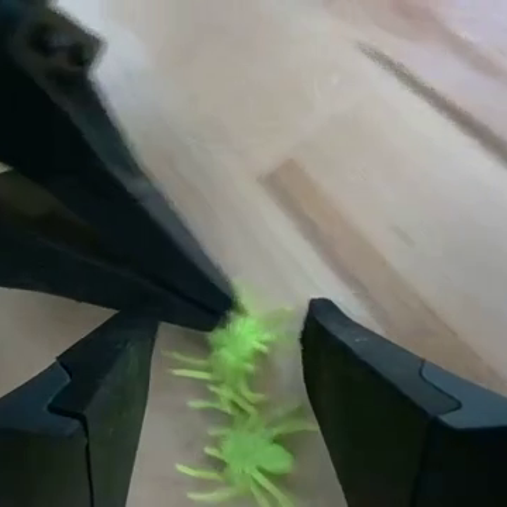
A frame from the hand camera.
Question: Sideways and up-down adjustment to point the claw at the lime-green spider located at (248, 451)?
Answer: The move is 0.002 meters to the right and 0.023 meters down.

